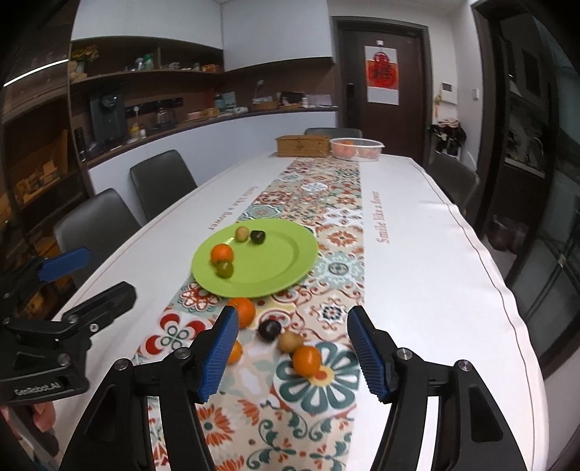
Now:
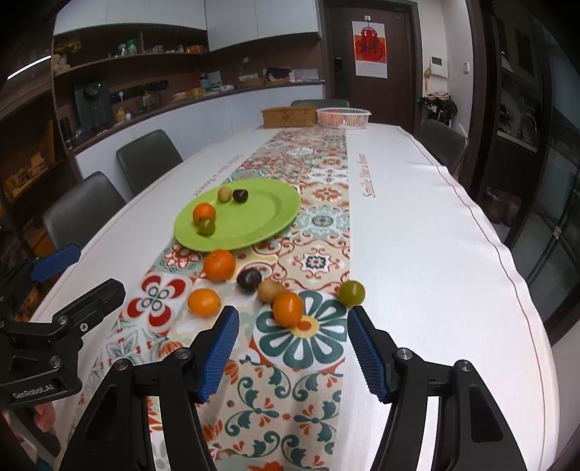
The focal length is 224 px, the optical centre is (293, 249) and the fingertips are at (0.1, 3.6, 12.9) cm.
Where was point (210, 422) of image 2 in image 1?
[232, 457]
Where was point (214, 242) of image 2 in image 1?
[233, 286]
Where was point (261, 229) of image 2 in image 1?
[280, 277]
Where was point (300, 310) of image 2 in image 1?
[318, 361]
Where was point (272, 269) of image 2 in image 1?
[291, 318]
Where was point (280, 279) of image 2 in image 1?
[298, 329]
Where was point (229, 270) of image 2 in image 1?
[249, 317]
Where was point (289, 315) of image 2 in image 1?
[308, 367]
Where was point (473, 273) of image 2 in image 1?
[477, 321]
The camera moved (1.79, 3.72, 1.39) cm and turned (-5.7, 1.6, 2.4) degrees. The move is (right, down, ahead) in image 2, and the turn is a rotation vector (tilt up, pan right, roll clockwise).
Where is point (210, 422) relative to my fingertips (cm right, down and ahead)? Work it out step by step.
Match in image 1: (232, 457)
Lens distortion: too large to triangulate
Depth ≈ 14.1 cm
Right of the camera ≈ -7.2 cm
Down from the camera ≈ 15.0 cm
Offset = (right, down, depth) − fingertips = (-7.2, 15.0, 14.1) − (0.1, 3.6, 12.9) = (-7.3, 11.4, 1.2) cm
Between the fingers? no
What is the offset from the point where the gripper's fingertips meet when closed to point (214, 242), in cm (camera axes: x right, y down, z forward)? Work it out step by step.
Match in image 1: (233, 286)
Lens distortion: too large to triangulate
Depth ≈ 30.3 cm
Right of the camera ≈ -11.2 cm
Down from the camera ≈ -1.0 cm
Offset = (right, down, depth) − fingertips = (-11.2, -1.0, 30.3) − (0.1, 3.6, 12.9) = (-11.3, -4.6, 17.4) cm
Between the fingers? no
